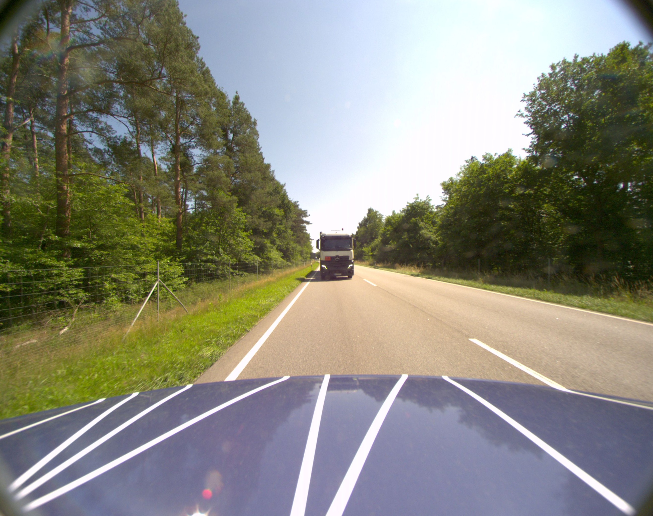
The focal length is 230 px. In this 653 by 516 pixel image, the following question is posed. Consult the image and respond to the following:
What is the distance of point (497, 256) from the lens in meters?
20.0

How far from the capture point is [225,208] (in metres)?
18.1

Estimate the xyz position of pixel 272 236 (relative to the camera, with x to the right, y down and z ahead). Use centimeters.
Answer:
(-667, -288, 2747)

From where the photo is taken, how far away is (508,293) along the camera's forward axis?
29.6 feet

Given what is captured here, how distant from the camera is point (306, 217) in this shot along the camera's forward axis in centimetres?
7362

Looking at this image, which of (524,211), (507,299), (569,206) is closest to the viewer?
(507,299)

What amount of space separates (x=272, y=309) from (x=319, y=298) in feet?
7.90

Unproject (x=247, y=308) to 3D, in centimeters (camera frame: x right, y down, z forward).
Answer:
(-268, 158, 768)

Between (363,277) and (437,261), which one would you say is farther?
(437,261)

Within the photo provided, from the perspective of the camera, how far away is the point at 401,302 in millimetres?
8278

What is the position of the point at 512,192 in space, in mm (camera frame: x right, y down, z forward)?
(13732, -5074, 17068)

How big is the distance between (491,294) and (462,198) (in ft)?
43.9

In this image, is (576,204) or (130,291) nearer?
(130,291)

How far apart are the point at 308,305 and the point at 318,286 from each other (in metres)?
5.58

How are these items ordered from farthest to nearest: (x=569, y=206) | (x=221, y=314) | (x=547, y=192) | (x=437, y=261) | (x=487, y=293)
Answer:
(x=437, y=261), (x=547, y=192), (x=569, y=206), (x=487, y=293), (x=221, y=314)

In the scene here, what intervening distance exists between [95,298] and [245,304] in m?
8.55

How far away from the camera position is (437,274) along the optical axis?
19.0m

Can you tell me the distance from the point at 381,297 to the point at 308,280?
898 cm

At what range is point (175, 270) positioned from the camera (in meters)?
14.4

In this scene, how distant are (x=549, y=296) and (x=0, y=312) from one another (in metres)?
19.6

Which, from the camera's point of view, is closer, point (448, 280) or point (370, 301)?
point (370, 301)

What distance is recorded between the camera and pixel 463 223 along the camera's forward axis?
20.0 metres

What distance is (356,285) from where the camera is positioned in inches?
547
